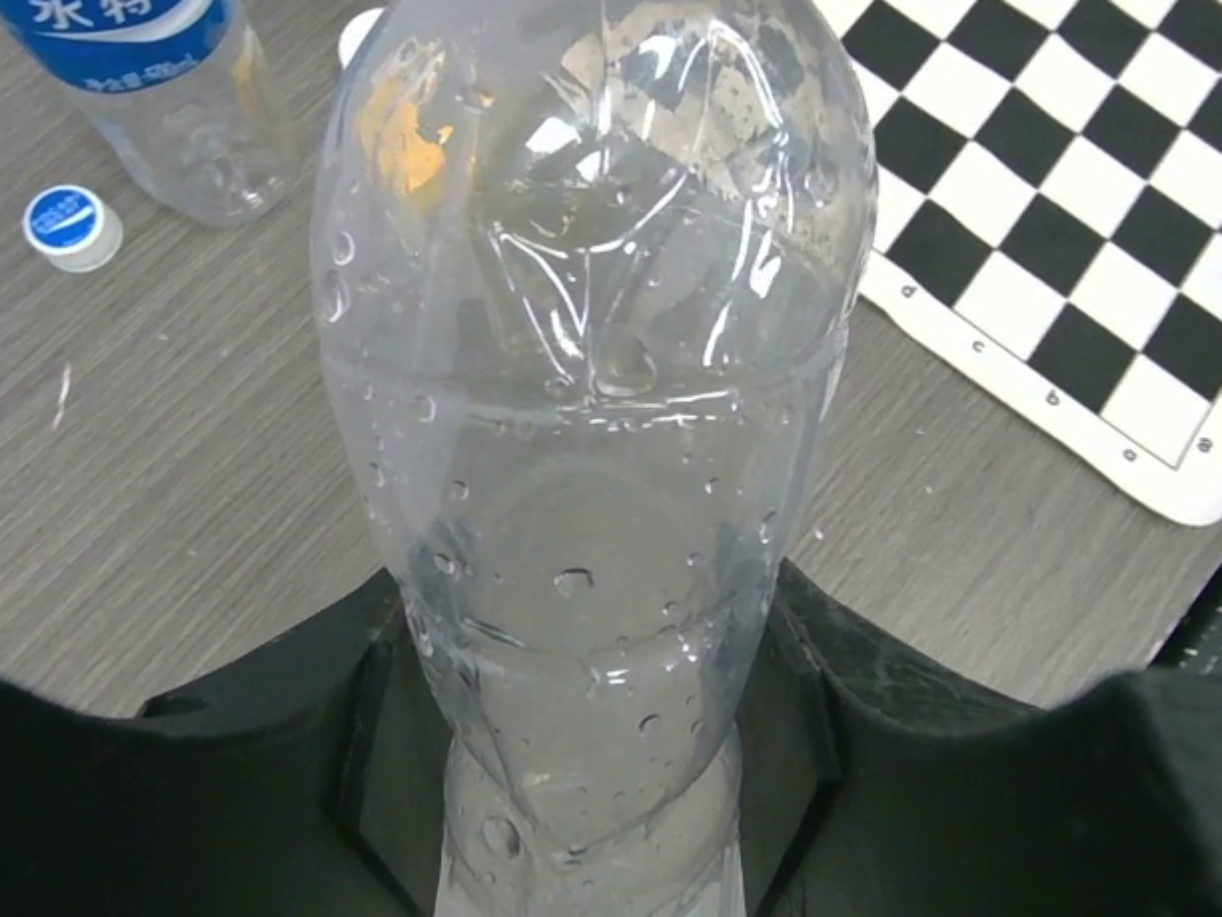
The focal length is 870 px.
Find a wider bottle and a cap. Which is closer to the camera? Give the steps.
Wider bottle: pixel (130, 26), depth ~ 22.7 cm
Cap: pixel (72, 228), depth ~ 32.4 cm
Compare the depths: 22.7 < 32.4
Closer: wider bottle
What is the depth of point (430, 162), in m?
0.07
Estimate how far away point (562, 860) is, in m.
0.09
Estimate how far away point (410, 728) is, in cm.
9.8
